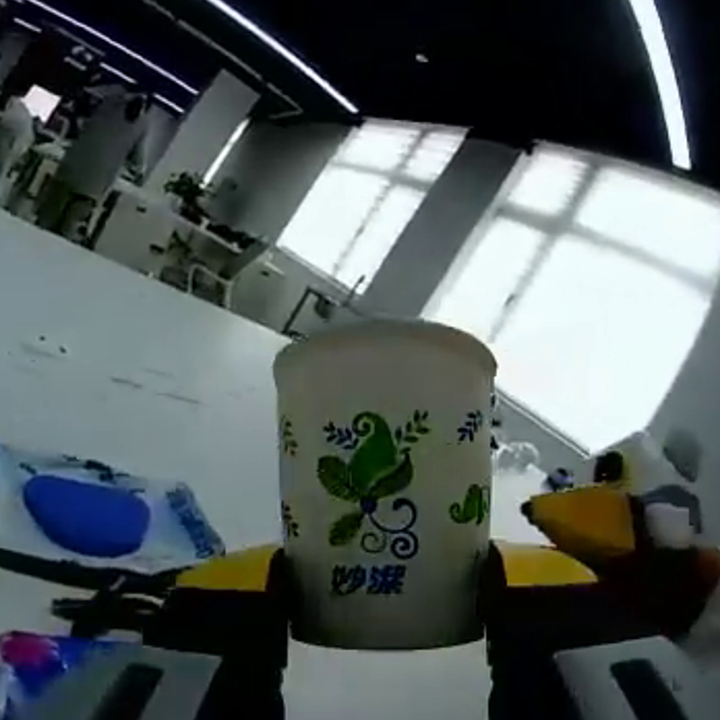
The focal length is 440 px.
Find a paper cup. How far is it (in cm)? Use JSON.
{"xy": [381, 400], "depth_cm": 9.8}
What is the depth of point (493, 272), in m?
2.93
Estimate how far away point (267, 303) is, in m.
3.63
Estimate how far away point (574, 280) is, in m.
2.53
